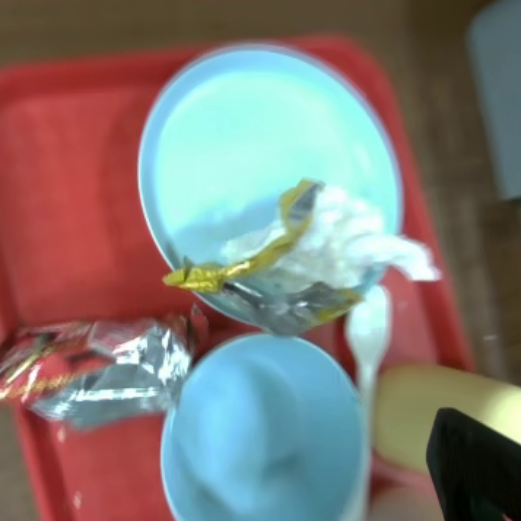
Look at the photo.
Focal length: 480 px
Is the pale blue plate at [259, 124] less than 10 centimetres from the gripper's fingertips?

no

